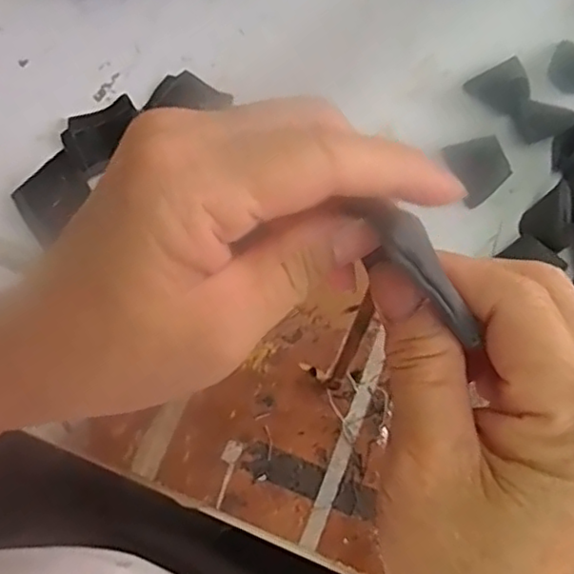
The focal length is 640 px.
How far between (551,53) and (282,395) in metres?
0.310

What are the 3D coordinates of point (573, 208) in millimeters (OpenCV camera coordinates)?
(180, -49, 402)

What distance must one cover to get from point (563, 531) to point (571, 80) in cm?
38.6

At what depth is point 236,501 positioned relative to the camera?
361 millimetres

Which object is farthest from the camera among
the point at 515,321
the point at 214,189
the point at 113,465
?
the point at 113,465

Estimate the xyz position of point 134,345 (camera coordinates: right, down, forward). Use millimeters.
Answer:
(-36, 14, 152)

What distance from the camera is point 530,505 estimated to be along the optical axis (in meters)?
0.150

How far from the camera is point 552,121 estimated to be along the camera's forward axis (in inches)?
16.31

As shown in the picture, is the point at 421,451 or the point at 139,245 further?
the point at 421,451

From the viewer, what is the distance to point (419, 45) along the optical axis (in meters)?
0.460

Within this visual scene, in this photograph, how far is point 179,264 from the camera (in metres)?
0.147

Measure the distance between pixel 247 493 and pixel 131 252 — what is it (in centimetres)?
25.2

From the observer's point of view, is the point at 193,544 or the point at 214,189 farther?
the point at 193,544

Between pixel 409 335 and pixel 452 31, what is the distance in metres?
0.362

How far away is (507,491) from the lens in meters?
0.152

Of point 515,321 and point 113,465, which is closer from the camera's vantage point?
point 515,321

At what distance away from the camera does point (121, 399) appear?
6.60 inches

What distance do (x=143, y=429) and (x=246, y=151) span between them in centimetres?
26.7

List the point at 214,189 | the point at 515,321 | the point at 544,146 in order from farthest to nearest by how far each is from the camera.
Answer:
the point at 544,146, the point at 515,321, the point at 214,189

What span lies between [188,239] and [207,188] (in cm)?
1.3

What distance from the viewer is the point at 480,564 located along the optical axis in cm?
15.5

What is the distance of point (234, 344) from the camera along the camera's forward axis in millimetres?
154

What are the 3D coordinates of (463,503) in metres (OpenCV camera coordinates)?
(0.042, 0.052, 0.157)
